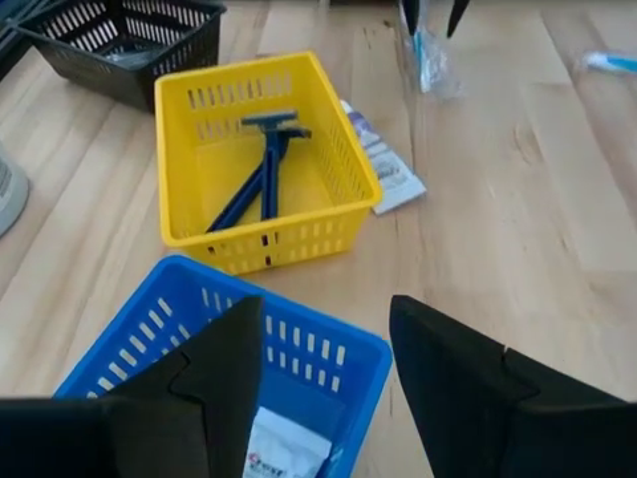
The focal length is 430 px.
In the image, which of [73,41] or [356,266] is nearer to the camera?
[356,266]

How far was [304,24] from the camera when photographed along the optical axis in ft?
1.47

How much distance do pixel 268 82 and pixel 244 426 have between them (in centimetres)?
27.3

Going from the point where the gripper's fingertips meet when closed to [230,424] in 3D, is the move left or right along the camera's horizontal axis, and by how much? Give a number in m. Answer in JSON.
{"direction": "left", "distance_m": 0.018}

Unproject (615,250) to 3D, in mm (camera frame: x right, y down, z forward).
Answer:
(178, 7, 269)

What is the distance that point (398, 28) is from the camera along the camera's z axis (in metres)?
0.44

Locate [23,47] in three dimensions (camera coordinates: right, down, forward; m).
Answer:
(-0.307, -0.200, 0.424)

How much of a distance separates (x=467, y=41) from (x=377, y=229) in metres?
0.25

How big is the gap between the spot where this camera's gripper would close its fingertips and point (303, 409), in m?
0.12

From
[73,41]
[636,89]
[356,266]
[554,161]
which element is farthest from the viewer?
[73,41]

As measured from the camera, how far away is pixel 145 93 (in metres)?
0.33

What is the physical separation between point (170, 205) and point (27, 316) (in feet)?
0.38

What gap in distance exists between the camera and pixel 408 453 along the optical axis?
200 mm

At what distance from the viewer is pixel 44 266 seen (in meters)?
0.27

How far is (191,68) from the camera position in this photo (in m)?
0.36

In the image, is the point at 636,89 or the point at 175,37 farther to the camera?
the point at 175,37

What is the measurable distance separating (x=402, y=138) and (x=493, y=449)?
0.29 meters

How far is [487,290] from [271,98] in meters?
0.20

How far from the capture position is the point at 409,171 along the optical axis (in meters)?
0.29

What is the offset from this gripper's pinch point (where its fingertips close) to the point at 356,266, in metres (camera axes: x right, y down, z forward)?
(0.020, -0.004, 0.153)

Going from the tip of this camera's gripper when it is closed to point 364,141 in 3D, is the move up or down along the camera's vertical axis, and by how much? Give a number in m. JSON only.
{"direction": "up", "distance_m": 0.088}

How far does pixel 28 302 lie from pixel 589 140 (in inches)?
15.82

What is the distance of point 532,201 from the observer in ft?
0.96

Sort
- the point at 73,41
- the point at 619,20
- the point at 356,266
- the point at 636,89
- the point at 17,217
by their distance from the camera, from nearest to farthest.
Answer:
the point at 356,266, the point at 17,217, the point at 636,89, the point at 73,41, the point at 619,20

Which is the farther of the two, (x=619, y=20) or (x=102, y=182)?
(x=619, y=20)

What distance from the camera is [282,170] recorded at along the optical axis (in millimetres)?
308

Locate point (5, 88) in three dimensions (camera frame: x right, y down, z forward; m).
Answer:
(-0.301, -0.145, 0.391)
